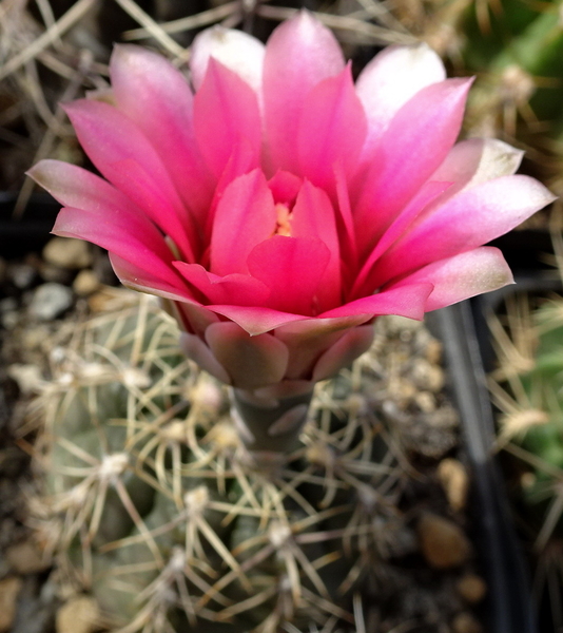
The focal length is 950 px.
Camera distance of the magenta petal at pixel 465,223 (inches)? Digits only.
3.9
